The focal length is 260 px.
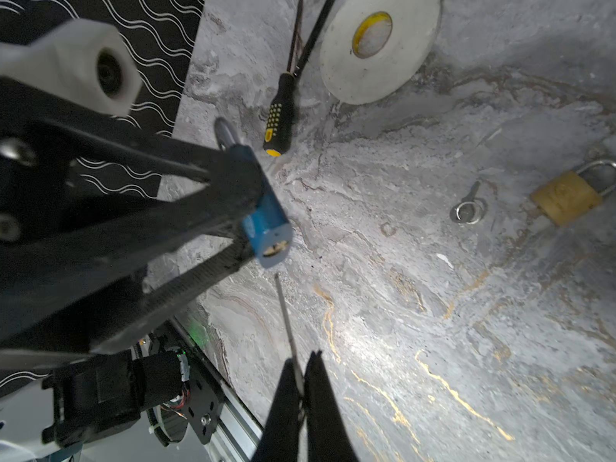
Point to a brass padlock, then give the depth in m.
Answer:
[568, 196], 0.160 m

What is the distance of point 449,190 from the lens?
0.680 ft

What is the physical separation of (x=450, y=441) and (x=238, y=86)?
1.483 feet

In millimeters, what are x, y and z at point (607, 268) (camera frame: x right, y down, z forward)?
(176, 21, 156)

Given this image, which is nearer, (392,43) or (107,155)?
(107,155)

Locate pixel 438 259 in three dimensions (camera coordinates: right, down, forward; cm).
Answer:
(10.4, 2.1, 20.8)

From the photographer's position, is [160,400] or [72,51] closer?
[72,51]

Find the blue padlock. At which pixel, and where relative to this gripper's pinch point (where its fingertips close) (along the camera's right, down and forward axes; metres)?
(266, 223), offset (-0.011, -0.051, -0.007)

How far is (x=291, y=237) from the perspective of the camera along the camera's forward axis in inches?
3.87

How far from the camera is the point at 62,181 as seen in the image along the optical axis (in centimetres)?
7.7

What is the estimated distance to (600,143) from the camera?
0.161 metres

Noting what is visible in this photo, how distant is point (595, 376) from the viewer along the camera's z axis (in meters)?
0.156

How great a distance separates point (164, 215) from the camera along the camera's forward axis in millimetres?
74

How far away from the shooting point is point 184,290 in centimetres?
10.8

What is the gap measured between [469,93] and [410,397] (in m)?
0.232

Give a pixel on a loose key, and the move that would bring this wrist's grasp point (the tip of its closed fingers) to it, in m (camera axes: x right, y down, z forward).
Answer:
[469, 208], offset (0.125, -0.064, 0.102)

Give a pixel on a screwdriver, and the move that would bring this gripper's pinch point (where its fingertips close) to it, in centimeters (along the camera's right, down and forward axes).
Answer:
(278, 119), offset (-3.2, -16.8, 19.8)

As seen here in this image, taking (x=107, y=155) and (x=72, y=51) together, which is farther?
(x=72, y=51)

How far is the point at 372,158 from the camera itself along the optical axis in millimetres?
248

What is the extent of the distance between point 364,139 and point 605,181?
16.6 cm

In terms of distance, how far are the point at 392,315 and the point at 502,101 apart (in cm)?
17.7
